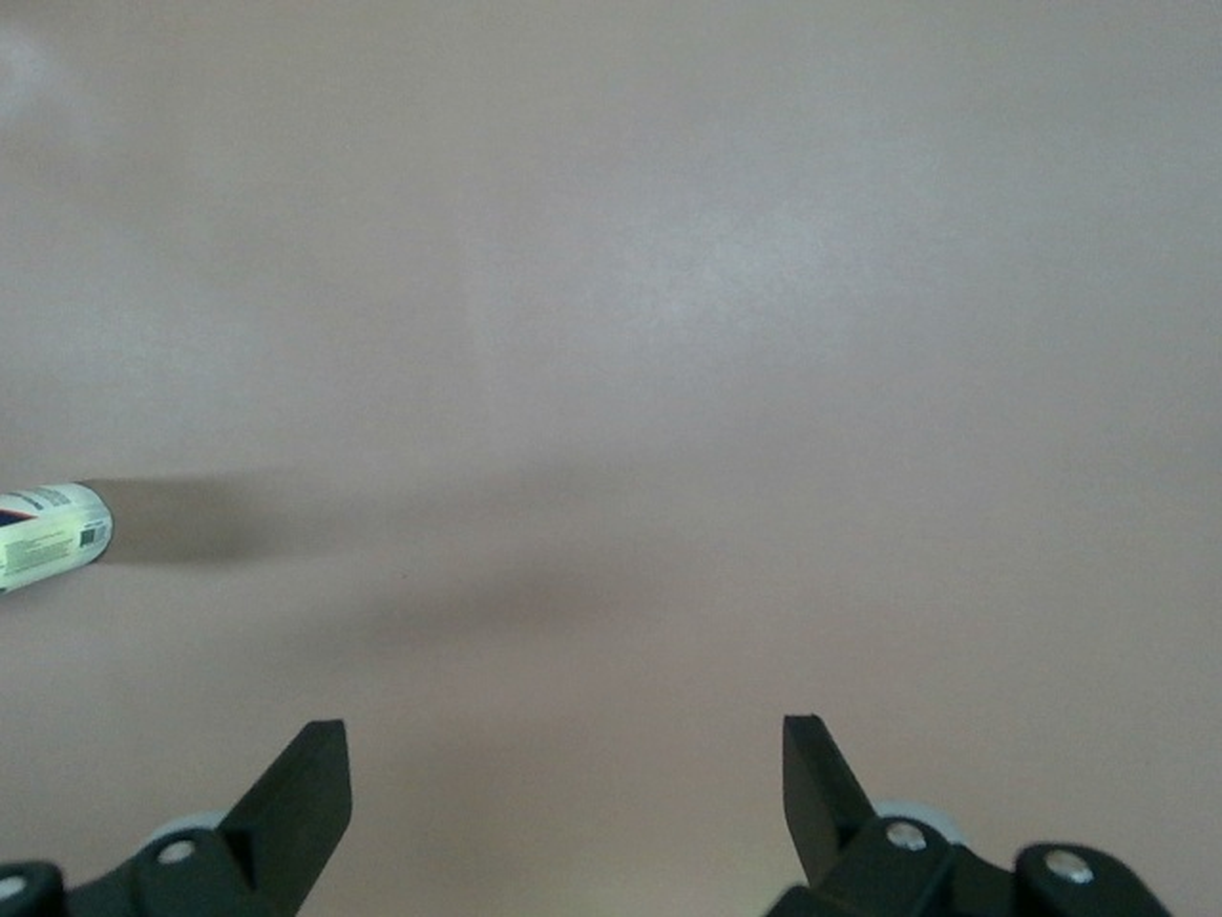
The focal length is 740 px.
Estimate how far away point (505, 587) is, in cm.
64.4
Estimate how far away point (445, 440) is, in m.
0.626
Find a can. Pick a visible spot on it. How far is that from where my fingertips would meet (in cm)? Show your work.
Where the fingertips would meet: pixel (567, 730), depth: about 16.4 cm
Can: pixel (58, 526), depth: about 57.1 cm
Forward = object depth - fingertip depth = 57.1 - 16.4 = 40.7 cm
Right of the fingertips: about -42.4 cm
Down from the fingertips: about -0.9 cm
Total distance = sqrt(forward^2 + right^2 + down^2) = sqrt(40.7^2 + (-42.4)^2 + (-0.9)^2) = 58.8 cm
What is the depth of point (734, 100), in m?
0.582
